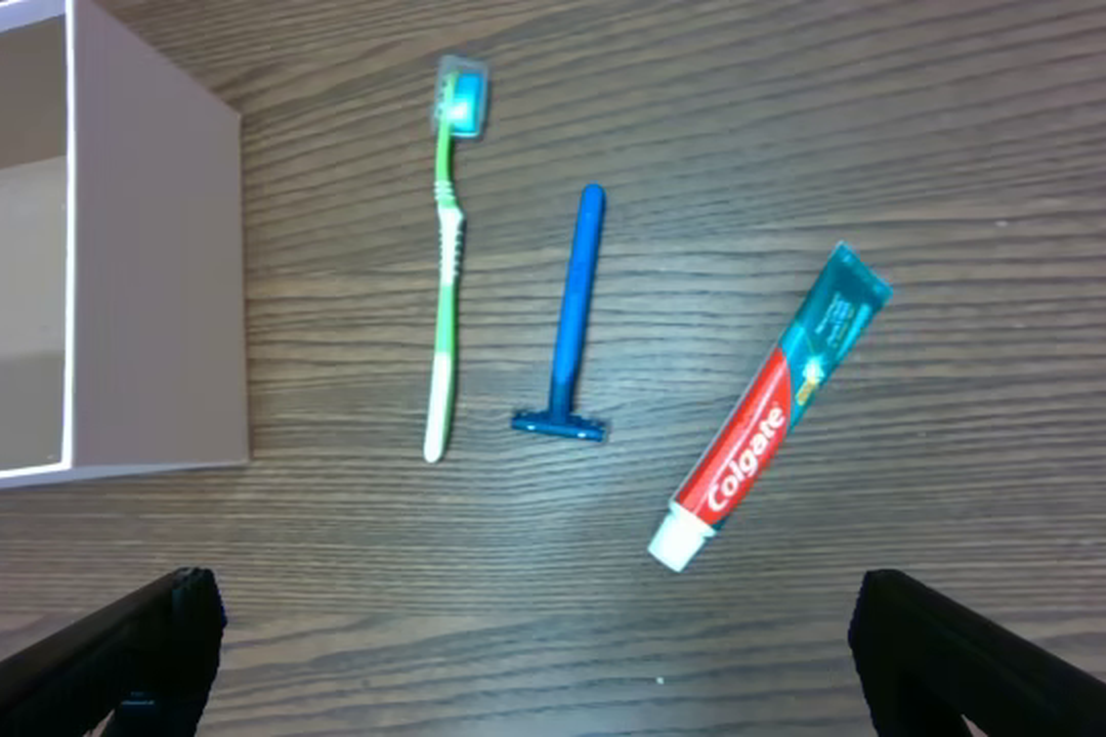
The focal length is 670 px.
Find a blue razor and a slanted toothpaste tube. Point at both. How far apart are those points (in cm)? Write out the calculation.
Blue razor: at (558, 420), depth ~ 28.8 cm
Slanted toothpaste tube: at (848, 295), depth ~ 26.7 cm
Offset across the image ~ 12.8 cm
Depth offset = 28.8 - 26.7 = 2.1 cm
Total distance = sqrt(offset across the image**2 + depth offset**2) = sqrt(12.8**2 + 2.1**2) = 13.0 cm
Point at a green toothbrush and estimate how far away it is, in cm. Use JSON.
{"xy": [461, 89], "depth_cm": 31.5}
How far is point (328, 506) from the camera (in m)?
0.31
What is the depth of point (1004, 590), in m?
0.25
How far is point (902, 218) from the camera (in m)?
0.28
